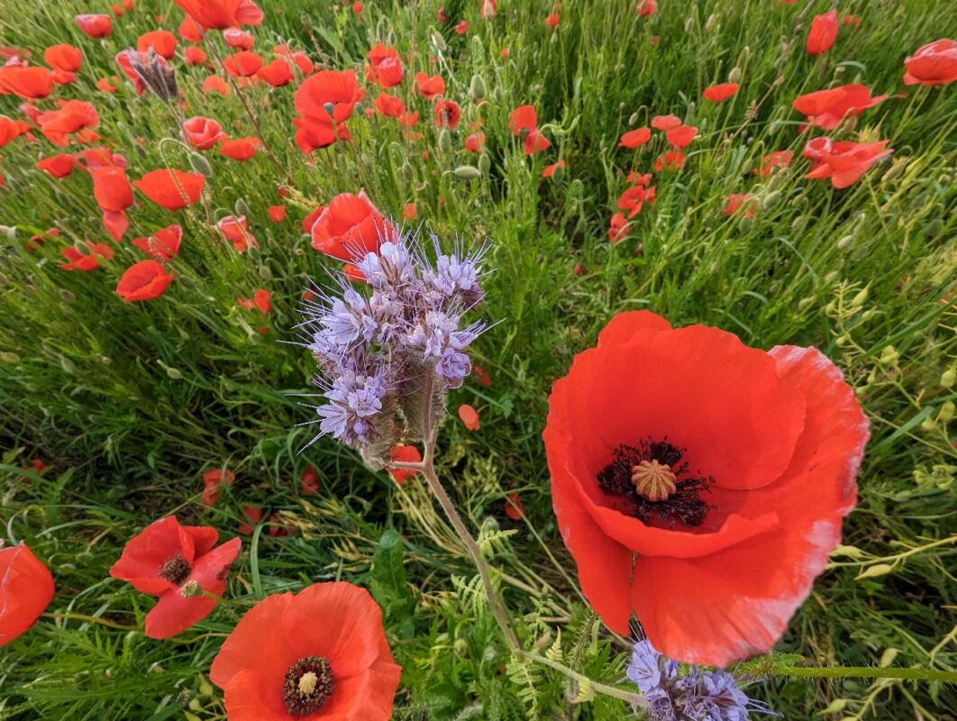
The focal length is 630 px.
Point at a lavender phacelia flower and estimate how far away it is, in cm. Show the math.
Pixel: (391, 342)
Edge pixels: (348, 444), (437, 240)
Size in the image = sqrt((437 - 348)^2 + (444 - 240)^2) = 223 px
Actual size: about 4.4 cm
Distance from the camera = focal length * actual size / size in the image = 630 * 4.4 / 223 = 12.4 cm
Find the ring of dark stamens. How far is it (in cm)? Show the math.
Pixel: (675, 501)
Edge pixels: (611, 462), (708, 509)
Size in the image = sqrt((708 - 611)^2 + (509 - 462)^2) = 108 px
Actual size: about 2.6 cm
Distance from the camera = focal length * actual size / size in the image = 630 * 2.6 / 108 = 15.2 cm
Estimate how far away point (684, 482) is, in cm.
15.2
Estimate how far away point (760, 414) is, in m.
0.13
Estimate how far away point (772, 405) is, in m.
0.13
